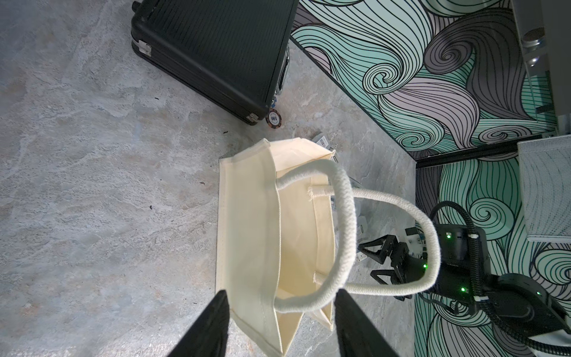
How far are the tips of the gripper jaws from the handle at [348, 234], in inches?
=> 2.2
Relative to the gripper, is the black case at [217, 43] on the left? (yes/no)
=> yes
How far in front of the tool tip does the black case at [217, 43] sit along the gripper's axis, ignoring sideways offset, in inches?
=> 12.2
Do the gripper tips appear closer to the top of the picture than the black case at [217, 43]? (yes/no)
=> no
